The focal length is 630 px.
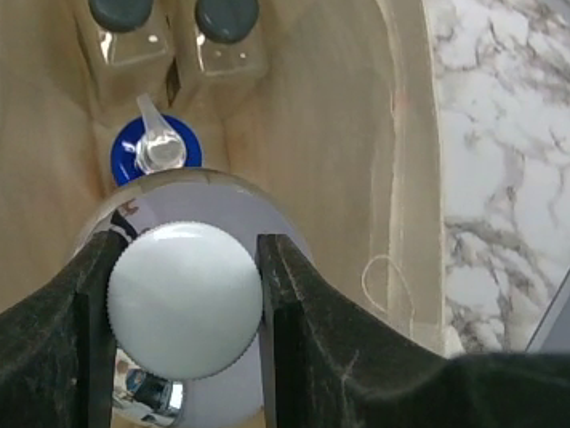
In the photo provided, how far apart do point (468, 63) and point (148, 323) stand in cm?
53.3

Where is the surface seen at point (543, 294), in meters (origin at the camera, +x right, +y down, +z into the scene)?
(0.230, 0.070, 0.596)

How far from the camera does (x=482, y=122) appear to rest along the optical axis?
1.934ft

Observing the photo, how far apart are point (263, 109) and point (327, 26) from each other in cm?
12.3

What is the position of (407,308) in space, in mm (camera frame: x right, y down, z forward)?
(45, 35, 244)

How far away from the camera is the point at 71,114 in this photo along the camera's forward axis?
44.8 centimetres

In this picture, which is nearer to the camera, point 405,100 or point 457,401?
point 457,401

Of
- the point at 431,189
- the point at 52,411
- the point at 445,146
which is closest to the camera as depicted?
the point at 52,411

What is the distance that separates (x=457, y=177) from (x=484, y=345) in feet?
0.48

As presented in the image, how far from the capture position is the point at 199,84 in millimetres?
364

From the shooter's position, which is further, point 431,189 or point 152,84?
point 152,84

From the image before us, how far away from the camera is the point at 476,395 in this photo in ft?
0.13

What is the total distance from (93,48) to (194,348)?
0.859 ft

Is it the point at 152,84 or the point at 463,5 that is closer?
the point at 152,84

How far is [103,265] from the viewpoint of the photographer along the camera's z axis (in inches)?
4.64

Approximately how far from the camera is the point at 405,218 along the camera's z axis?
248 mm

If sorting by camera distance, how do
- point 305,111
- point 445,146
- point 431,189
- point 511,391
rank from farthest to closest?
point 445,146 > point 305,111 > point 431,189 > point 511,391

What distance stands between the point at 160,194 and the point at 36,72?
26.5 centimetres

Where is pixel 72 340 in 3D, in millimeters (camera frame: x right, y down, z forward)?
(-30, 18, 89)

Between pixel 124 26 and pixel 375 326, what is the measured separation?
28.3cm

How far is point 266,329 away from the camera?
0.13 m

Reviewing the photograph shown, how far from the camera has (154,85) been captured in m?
0.38

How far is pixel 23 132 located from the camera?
1.219 ft
